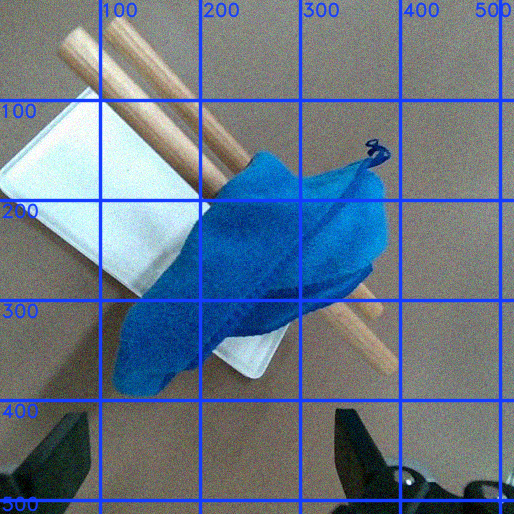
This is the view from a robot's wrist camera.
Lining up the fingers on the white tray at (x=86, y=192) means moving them 96 millimetres left and 99 millimetres up.
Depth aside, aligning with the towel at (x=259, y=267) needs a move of 18 millimetres right and 59 millimetres up.
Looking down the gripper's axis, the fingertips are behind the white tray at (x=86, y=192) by 131 millimetres.
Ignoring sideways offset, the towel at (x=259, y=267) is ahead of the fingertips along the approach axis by 11 millimetres.
